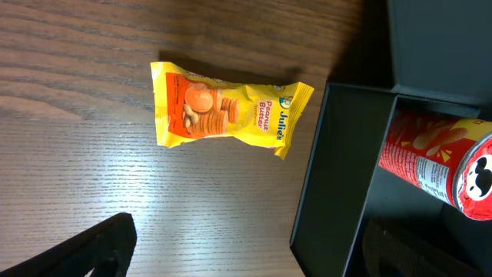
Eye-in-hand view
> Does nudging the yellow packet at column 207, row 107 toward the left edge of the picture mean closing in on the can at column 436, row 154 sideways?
no
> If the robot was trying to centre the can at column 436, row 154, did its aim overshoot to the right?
no
